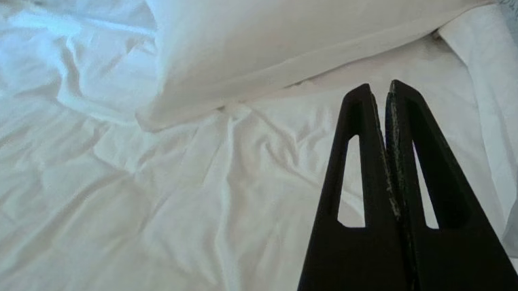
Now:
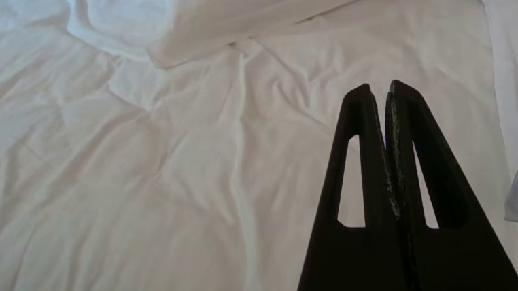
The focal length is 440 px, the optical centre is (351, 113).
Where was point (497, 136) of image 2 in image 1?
[490, 187]
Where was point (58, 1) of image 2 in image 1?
[50, 73]
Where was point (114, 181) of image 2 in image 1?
[91, 244]
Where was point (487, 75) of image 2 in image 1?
[475, 131]
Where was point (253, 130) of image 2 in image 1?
[240, 189]
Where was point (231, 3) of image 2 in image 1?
[221, 68]
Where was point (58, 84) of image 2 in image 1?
[42, 149]
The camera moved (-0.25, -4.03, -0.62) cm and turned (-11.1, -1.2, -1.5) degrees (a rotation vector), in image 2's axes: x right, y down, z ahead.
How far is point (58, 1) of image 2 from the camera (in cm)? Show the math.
Same point in image 1: (50, 73)
Lens distortion: small
Without the rotation = (50, 73) rotated by (11.1, 1.2, 1.5) degrees = (54, -22)
Shift in y = -22 - 1 = -23 px
Pixels from centre = -22 - 113 = -135 px
Depth = (focal length * move down - pixels from centre * move ahead) / shift = (440 * (-4.03) - (-135) * (-0.62)) / (-23) = (-1773.2 - 83.7) / (-23) = -1856.9 / (-23) = 80.7 cm
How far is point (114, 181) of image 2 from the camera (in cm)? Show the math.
Same point in image 1: (91, 244)
Lens distortion: small
Without the rotation = (91, 244) rotated by (11.1, 1.2, 1.5) degrees = (110, 148)
Shift in y = 148 - 181 = -33 px
Pixels from centre = 148 - 113 = 35 px
Depth = (focal length * move down - pixels from centre * move ahead) / shift = (440 * (-4.03) - 35 * (-0.62)) / (-33) = (-1773.2 - (-21.7)) / (-33) = -1751.5 / (-33) = 53.1 cm
